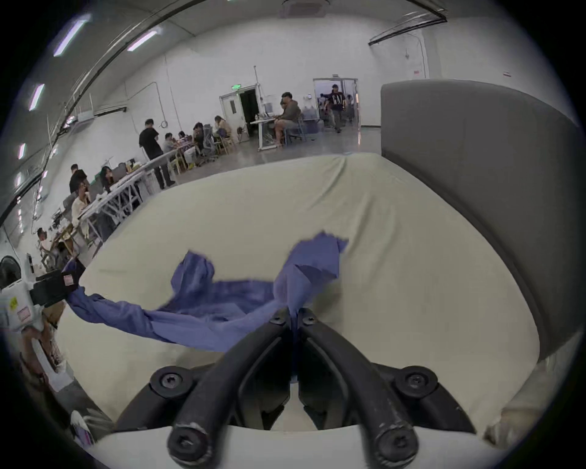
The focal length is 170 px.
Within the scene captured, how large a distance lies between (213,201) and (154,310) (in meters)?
0.58

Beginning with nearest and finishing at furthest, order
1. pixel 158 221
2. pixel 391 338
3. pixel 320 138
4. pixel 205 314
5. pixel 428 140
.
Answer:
pixel 391 338
pixel 205 314
pixel 428 140
pixel 158 221
pixel 320 138

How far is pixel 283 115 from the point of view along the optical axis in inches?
132.13

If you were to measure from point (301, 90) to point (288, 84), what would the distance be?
54.1 cm

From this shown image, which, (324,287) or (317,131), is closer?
(324,287)

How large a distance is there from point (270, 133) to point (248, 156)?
91.6cm

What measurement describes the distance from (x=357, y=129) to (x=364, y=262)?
6680 millimetres

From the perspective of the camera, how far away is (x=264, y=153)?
373.1 centimetres

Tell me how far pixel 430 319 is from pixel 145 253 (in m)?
0.93

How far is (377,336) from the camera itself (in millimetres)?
252

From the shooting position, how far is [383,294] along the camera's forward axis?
312mm

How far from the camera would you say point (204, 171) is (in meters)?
3.48

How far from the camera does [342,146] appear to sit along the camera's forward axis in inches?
136.45

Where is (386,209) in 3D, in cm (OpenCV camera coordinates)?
(31.8, -8.4, 53.2)

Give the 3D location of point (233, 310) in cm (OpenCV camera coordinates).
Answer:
(-12.1, 15.3, 31.6)

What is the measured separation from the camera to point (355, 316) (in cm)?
29.0

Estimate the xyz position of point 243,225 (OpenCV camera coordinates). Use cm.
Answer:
(-16.9, -3.1, 57.8)

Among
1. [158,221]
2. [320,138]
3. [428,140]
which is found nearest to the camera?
[428,140]

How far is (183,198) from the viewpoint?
93.6 centimetres

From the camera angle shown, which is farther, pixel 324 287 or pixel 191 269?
pixel 191 269

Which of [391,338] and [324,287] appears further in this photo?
[324,287]

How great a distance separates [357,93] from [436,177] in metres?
7.06

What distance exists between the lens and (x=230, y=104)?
505.2 cm
